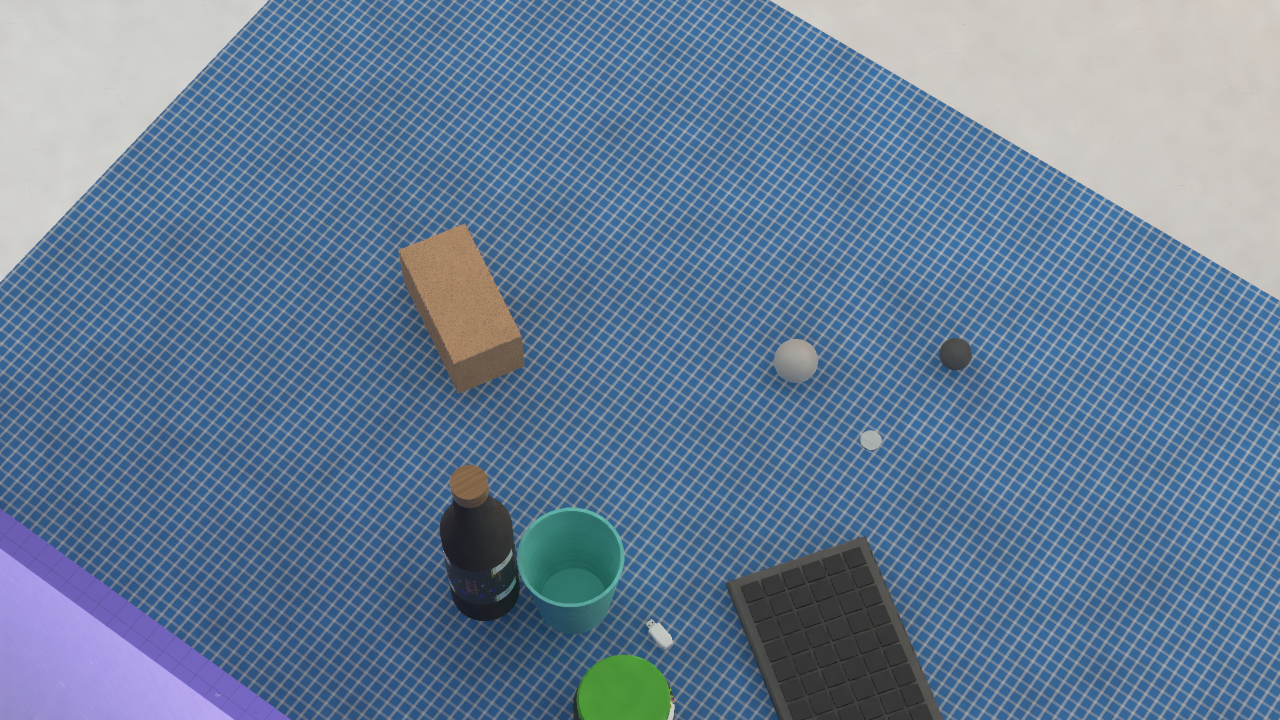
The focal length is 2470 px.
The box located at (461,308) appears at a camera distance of 2.21 m.
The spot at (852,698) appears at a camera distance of 2.10 m.
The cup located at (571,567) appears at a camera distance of 2.16 m.
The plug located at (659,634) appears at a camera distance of 2.13 m.
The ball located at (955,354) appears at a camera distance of 2.23 m.
